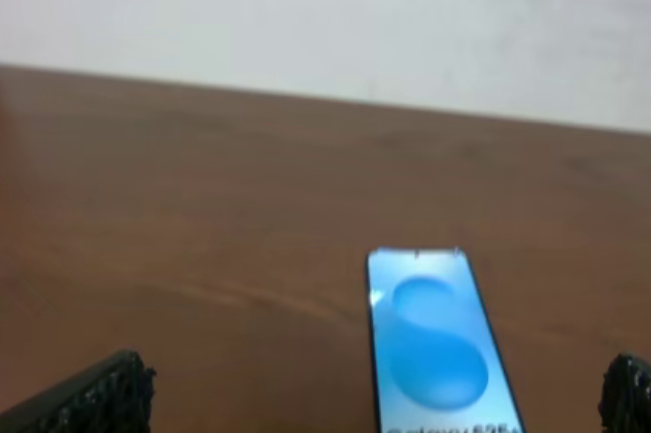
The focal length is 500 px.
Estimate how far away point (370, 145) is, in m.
0.524
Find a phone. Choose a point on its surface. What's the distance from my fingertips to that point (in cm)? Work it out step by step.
Where the fingertips would meet: pixel (376, 379), depth ≈ 9.5 cm
Phone: pixel (450, 426), depth ≈ 25.5 cm
Ahead = object depth − fingertip depth = 25.5 − 9.5 = 16.0 cm
Right of the fingertips ≈ 3.7 cm
Down from the fingertips ≈ 8.1 cm
Straight-line distance = √(ahead² + right² + down²) = √(16.0² + 3.7² + 8.1²) = 18.3 cm
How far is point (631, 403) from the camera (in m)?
0.085
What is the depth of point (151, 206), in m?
0.409
